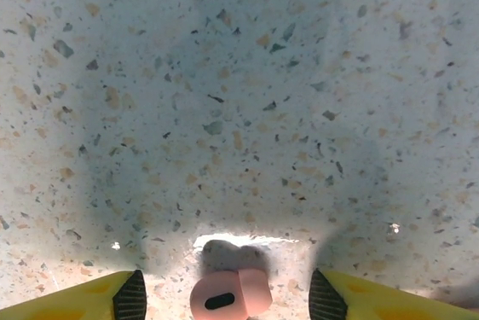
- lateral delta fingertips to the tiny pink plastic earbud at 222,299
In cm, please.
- 0.1 cm to the left
